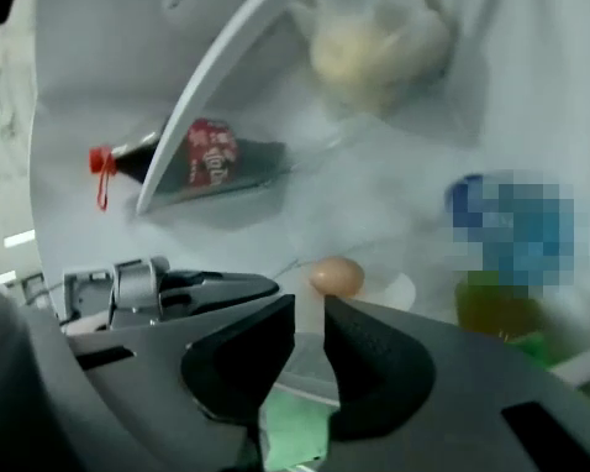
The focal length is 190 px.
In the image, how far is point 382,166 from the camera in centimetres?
28.6

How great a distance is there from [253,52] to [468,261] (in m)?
0.505

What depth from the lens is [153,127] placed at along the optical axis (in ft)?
0.795

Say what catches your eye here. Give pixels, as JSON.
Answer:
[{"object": "egg", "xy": [337, 276]}, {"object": "plate", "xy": [400, 294]}]

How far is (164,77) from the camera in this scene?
203 mm

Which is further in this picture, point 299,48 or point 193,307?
point 299,48

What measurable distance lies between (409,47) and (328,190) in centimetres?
27.5

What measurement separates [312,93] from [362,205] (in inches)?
9.21

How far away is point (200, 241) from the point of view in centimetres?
28.5

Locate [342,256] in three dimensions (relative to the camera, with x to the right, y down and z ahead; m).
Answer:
(0.101, 0.045, 0.391)

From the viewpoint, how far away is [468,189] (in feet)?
0.447

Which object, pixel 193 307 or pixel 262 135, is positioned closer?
pixel 193 307

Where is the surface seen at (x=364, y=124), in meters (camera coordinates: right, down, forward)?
(0.119, -0.189, 0.271)

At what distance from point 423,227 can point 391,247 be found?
0.070m

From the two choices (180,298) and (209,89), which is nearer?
(209,89)

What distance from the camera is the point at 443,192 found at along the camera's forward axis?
0.245 m

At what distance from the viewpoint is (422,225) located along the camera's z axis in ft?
0.923

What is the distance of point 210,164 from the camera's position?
0.220m
